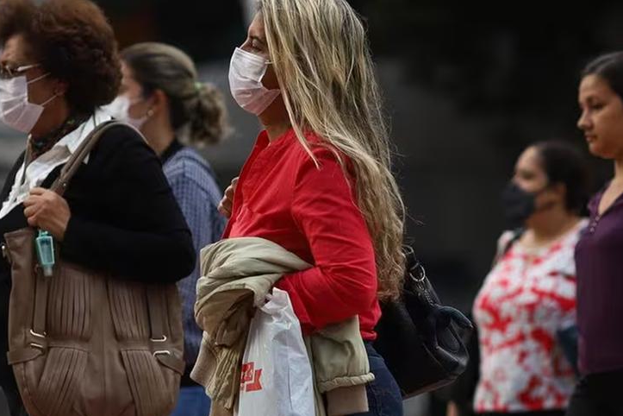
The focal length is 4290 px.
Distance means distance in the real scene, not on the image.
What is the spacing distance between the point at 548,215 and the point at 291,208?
5356 millimetres

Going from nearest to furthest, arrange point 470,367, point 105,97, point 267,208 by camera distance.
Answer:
1. point 267,208
2. point 105,97
3. point 470,367

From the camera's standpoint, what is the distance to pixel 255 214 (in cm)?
905

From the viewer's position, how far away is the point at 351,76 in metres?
9.13

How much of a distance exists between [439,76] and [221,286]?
34.9m

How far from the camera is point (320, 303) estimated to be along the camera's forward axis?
28.7 ft

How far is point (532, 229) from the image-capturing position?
14.2 m

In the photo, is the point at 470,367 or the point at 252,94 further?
the point at 470,367

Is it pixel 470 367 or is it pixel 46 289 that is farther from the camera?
pixel 470 367

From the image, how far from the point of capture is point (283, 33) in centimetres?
897

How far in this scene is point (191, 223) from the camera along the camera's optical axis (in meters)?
12.5

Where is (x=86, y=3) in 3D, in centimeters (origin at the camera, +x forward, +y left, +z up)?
(1086, 57, 52)

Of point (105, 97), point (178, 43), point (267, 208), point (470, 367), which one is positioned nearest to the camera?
point (267, 208)

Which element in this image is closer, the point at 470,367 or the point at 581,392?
the point at 581,392

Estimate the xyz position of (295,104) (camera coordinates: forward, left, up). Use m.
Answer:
(8.99, 0.03, 0.22)

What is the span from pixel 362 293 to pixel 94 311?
1.28m

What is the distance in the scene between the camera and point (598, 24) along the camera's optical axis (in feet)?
135

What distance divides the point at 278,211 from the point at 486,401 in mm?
4846

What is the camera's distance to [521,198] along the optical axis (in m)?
14.0

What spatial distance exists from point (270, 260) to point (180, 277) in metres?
1.29

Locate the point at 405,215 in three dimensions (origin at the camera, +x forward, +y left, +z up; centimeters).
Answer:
(950, -21, -2)

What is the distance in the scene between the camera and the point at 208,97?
13348 millimetres

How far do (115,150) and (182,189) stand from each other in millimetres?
2424
